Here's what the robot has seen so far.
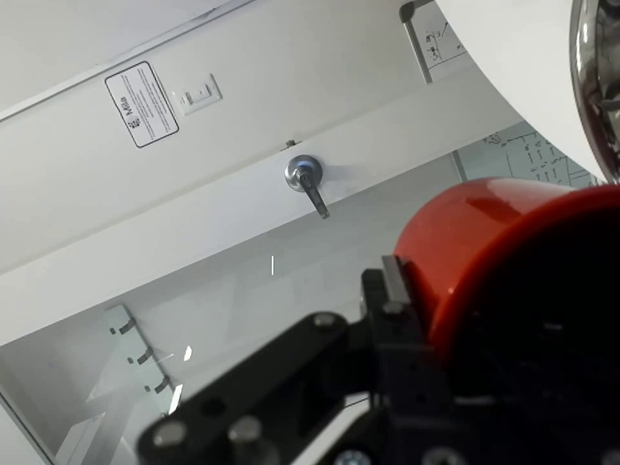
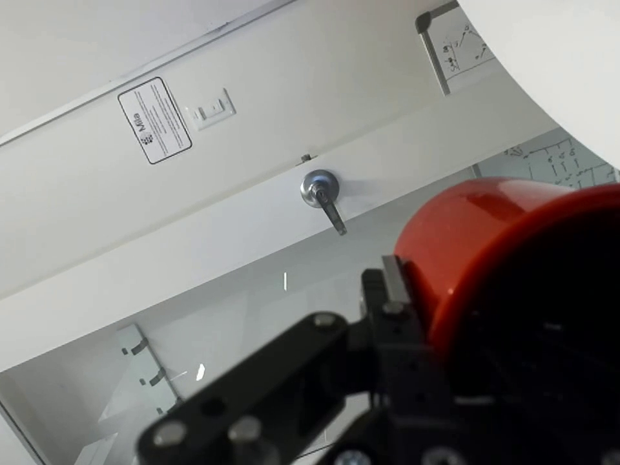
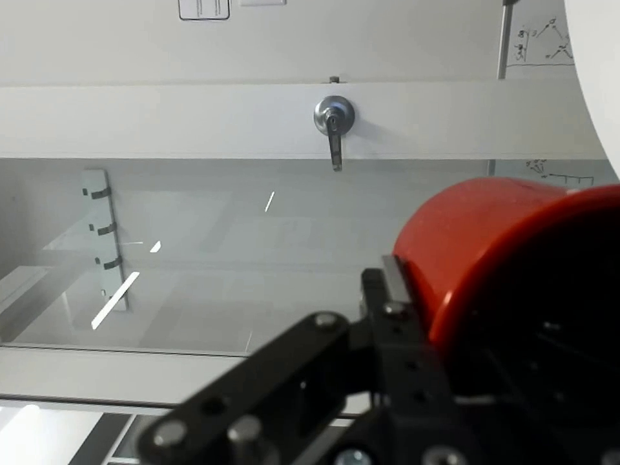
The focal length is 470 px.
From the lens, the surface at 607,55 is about 0.43 metres away.
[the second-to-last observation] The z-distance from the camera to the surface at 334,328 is 0.12 metres.
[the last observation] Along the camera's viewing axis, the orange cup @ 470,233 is 0.13 metres out.
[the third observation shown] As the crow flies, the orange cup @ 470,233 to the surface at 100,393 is 1.78 metres.
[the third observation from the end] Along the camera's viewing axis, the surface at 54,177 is 1.46 metres out.
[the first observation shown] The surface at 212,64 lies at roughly 1.38 metres from the camera.
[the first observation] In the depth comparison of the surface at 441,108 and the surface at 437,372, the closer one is the surface at 437,372.
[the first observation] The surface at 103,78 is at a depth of 1.38 metres.
